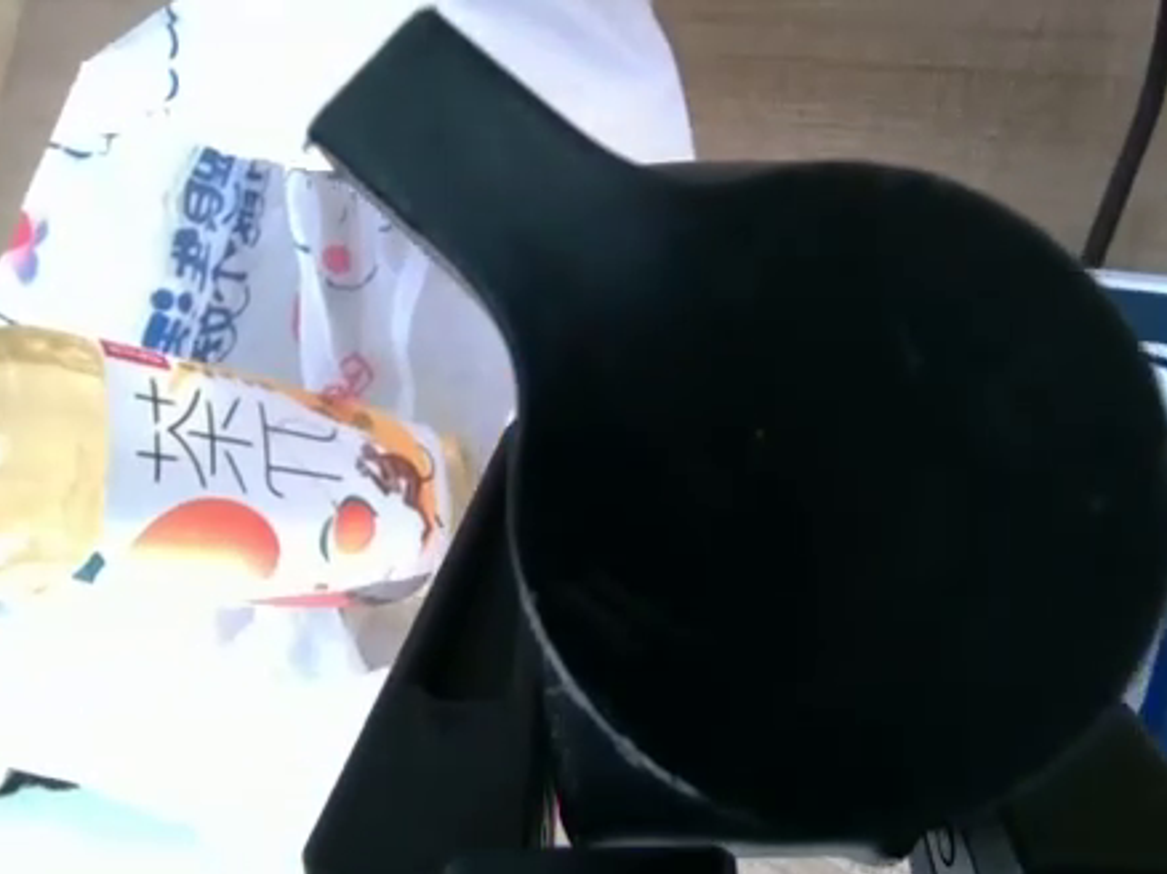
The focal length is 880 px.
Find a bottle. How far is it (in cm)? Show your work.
Pixel: (59, 462)
Edge pixels: (115, 586), (123, 344)
Size in the image = sqrt((123 - 115)^2 + (586 - 344)^2) = 242 px
True size: about 5.9 cm
Distance = focal length * true size / size in the image = 880 * 5.9 / 242 = 21.5 cm
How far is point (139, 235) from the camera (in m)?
0.352
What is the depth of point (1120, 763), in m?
0.078
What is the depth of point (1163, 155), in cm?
20.2
